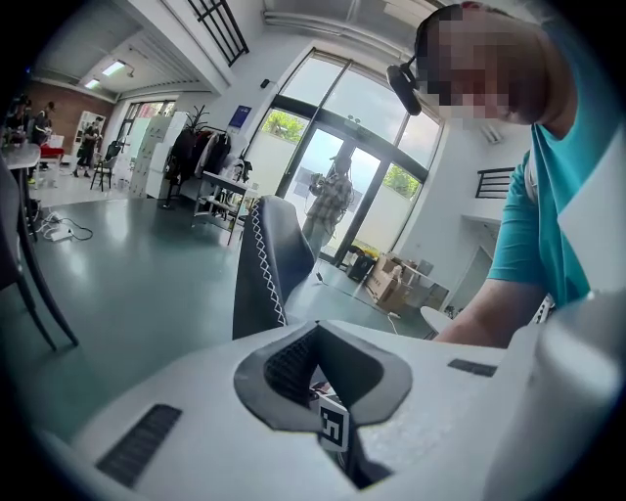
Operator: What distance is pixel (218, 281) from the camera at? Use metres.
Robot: Approx. 1.172 m.
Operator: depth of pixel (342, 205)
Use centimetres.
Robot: Approx. 180.0 cm.
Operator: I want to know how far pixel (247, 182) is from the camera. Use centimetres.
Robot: Approx. 266.4 cm.
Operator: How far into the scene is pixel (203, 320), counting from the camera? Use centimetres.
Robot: Approx. 77.8 cm.
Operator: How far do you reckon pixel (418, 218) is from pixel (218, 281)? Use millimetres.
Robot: Approx. 3377 mm.
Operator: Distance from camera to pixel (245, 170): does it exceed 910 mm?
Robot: Yes.
